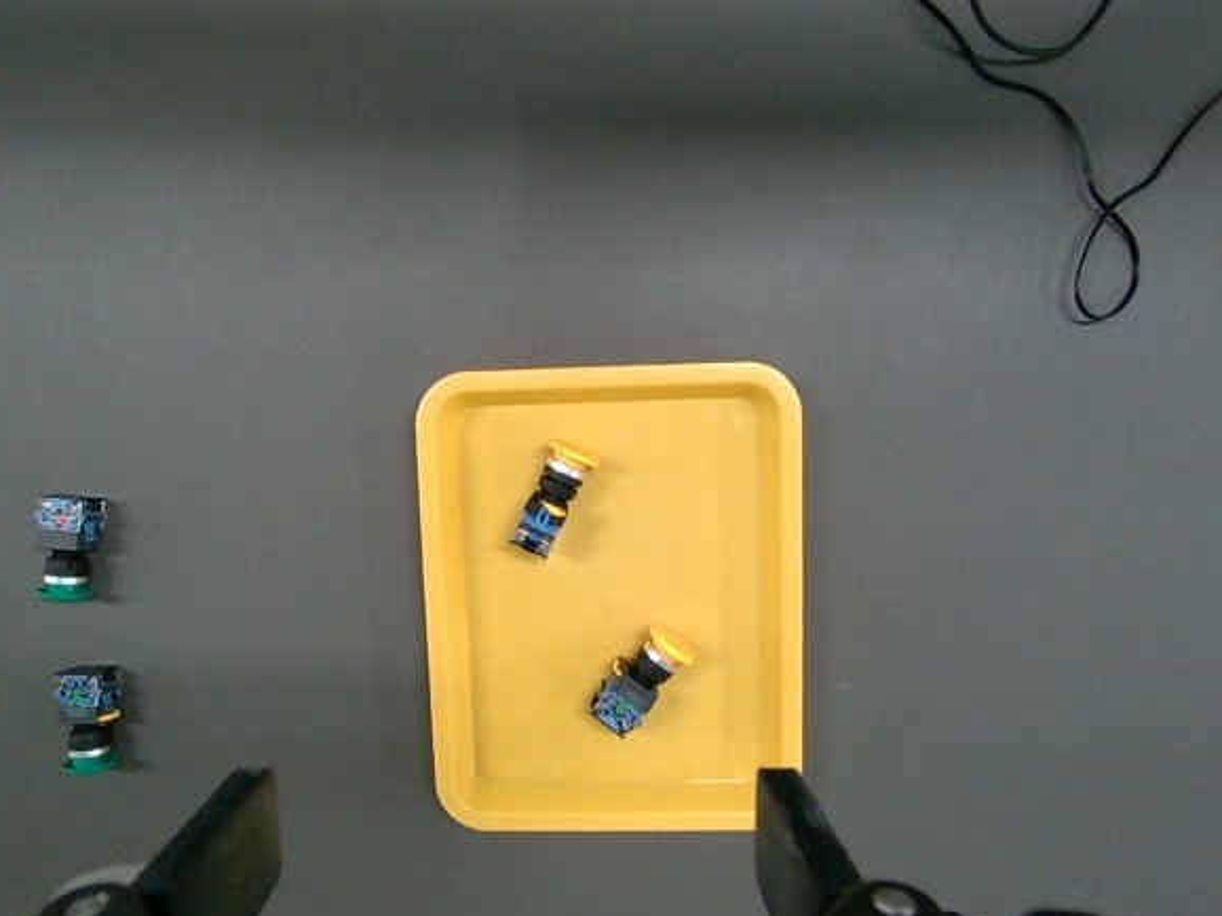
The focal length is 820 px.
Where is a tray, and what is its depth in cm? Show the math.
Location: (682, 532)
Endpoints: (608, 368), (608, 828)
Apparent span = 828 − 368 = 460 px
Actual span ≈ 33.4 cm
Depth = focal length × actual span / apparent span = 820 × 33.4 / 460 = 59.5 cm
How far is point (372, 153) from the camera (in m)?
0.584
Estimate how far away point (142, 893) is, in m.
0.113
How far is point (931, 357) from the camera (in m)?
0.571
